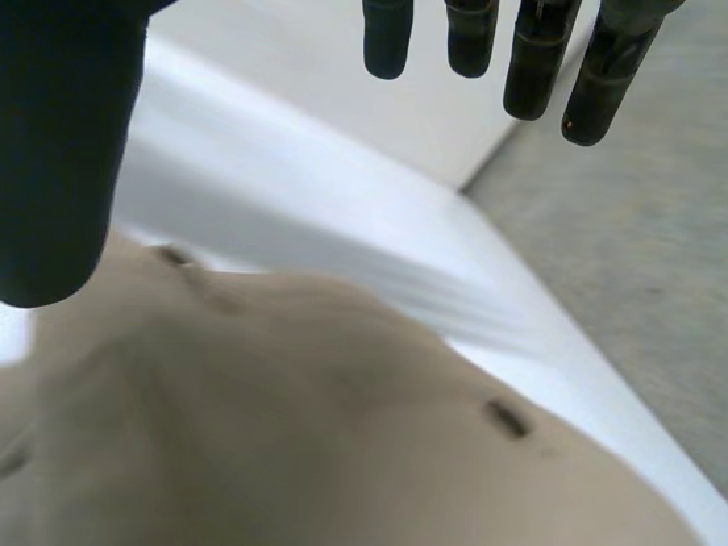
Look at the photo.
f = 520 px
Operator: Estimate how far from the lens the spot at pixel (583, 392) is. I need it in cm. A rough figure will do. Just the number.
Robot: 56
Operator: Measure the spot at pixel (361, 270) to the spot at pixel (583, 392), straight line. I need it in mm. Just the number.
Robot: 280
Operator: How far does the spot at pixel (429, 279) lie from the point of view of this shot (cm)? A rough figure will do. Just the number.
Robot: 58
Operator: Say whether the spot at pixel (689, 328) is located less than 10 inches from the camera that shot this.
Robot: Nope.
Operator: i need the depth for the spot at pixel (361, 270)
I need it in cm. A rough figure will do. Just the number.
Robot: 51
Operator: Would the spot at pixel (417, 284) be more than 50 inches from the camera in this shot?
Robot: Nope.
